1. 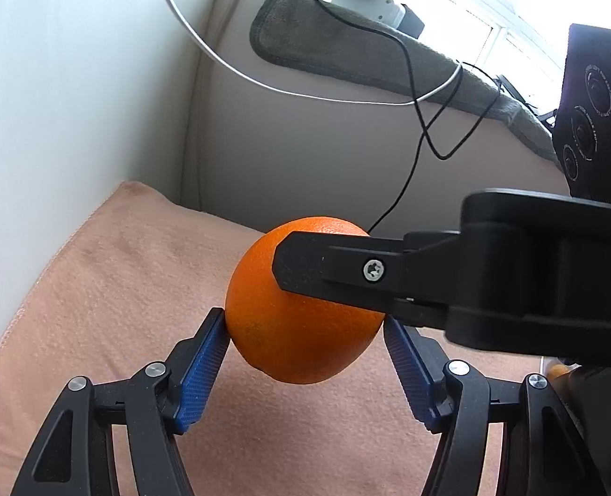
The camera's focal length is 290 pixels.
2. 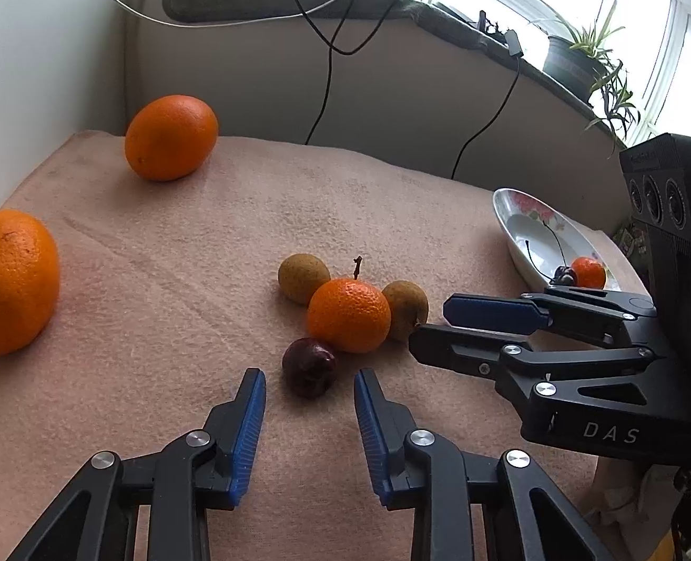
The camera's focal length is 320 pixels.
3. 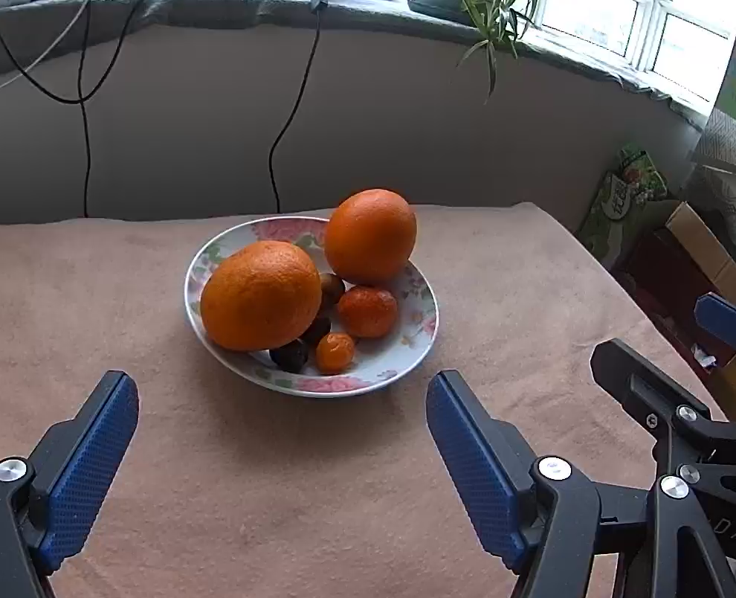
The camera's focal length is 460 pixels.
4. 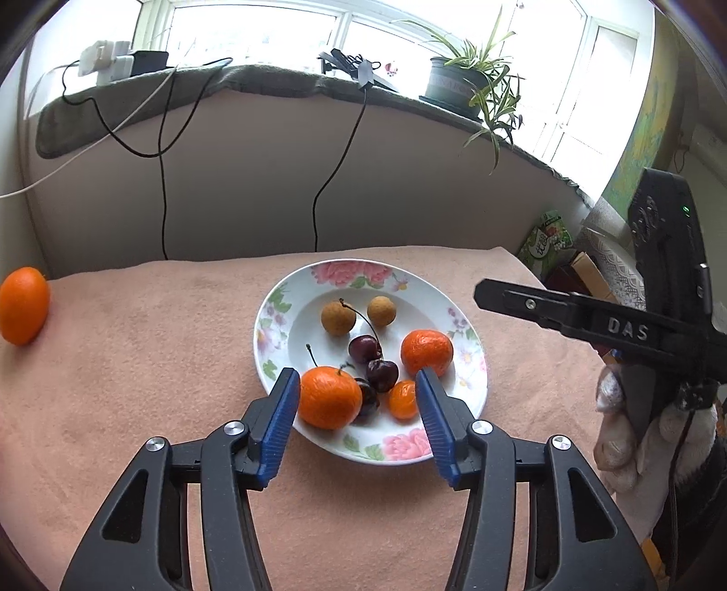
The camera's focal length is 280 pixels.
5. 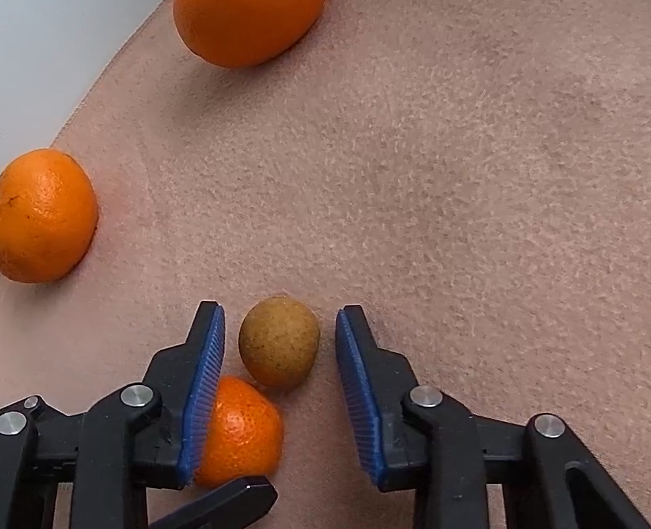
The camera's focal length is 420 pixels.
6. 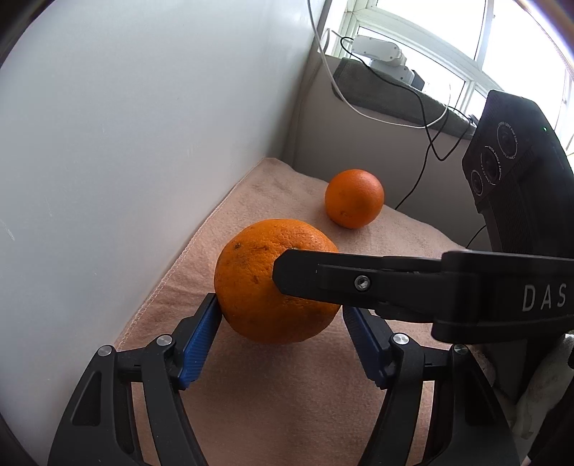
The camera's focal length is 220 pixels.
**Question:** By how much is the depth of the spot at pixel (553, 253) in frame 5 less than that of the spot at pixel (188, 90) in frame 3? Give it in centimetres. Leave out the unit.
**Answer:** 32.7

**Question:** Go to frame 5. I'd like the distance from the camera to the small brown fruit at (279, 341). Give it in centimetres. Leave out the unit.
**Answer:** 11.6

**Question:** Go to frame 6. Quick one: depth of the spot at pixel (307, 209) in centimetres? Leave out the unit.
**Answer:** 24.2

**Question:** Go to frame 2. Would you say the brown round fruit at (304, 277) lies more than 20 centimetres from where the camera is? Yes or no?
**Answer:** no

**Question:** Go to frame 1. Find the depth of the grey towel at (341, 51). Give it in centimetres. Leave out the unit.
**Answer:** 24.1

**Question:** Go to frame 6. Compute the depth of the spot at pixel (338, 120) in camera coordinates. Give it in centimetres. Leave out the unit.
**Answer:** 36.0

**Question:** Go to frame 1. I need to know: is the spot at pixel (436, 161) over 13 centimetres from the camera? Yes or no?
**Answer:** yes

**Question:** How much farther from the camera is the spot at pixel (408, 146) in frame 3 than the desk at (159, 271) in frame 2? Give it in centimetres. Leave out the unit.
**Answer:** 45.6

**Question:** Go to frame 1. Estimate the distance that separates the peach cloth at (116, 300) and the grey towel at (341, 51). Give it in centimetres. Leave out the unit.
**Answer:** 29.2

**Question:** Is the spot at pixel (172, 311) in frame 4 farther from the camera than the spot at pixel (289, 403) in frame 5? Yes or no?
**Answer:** yes

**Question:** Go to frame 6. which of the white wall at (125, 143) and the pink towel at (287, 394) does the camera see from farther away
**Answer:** pink towel

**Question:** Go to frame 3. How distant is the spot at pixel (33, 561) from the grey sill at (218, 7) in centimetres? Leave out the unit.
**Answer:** 50.1

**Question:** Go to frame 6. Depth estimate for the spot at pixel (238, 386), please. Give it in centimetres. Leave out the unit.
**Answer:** 10.5

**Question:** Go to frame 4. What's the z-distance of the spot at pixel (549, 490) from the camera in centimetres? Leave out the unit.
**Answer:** 4.5

